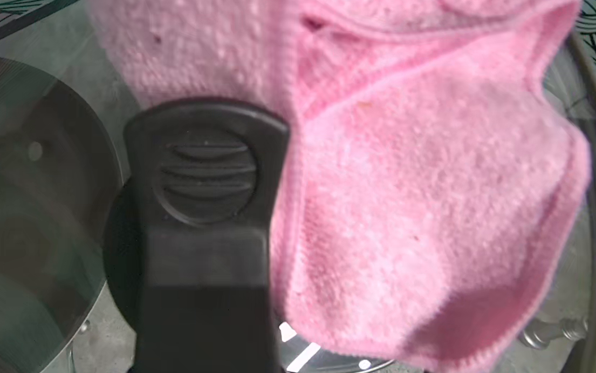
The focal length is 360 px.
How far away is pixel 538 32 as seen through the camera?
0.376 ft

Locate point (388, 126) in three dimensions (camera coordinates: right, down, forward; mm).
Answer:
(22, -15, 104)

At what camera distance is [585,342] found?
0.542 feet

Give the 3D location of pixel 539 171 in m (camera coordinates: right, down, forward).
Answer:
(0.058, -0.004, 0.109)

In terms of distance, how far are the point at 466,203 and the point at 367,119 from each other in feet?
0.11

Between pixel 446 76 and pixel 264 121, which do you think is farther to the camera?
pixel 446 76

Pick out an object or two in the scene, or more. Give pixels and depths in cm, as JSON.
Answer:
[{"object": "black handle", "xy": [205, 177], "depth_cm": 7.8}]

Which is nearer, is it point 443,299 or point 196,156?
point 196,156

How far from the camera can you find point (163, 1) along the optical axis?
0.07m

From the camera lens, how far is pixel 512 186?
0.11 metres

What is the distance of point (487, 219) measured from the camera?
0.11 meters

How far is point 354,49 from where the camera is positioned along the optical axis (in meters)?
0.09

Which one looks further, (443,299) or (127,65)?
(443,299)

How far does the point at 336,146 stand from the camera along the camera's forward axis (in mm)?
100

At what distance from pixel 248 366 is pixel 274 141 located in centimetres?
4.4

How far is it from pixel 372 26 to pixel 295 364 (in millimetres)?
332

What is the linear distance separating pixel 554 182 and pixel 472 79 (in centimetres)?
3.1

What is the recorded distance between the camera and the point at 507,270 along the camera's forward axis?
0.372 ft
